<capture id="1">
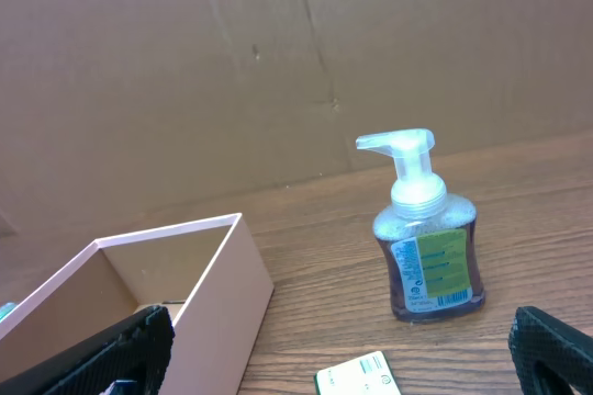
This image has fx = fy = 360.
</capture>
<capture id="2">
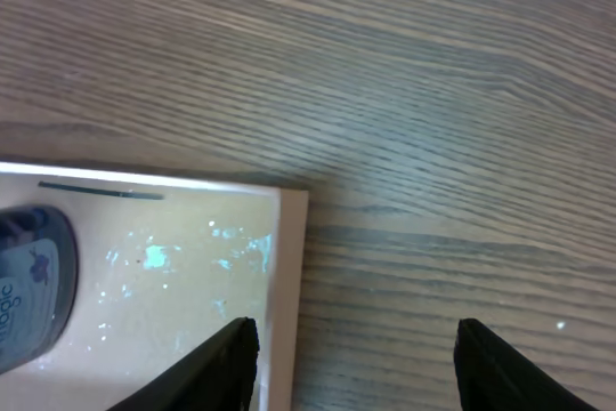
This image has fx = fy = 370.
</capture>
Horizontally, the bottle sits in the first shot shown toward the right.
